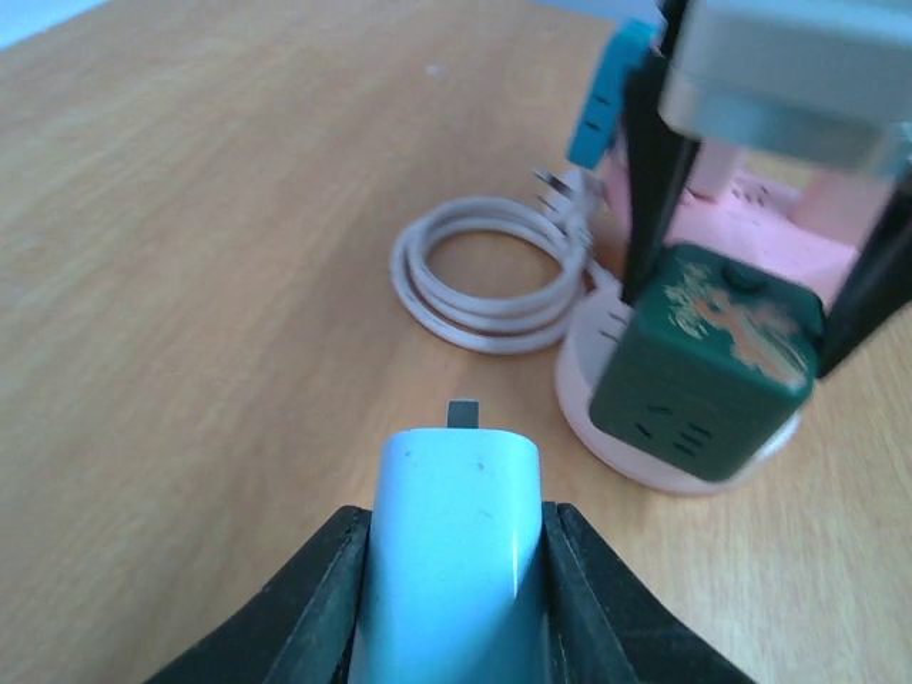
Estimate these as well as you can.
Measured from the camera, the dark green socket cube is 164 mm away.
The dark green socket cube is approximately 53 mm in width.
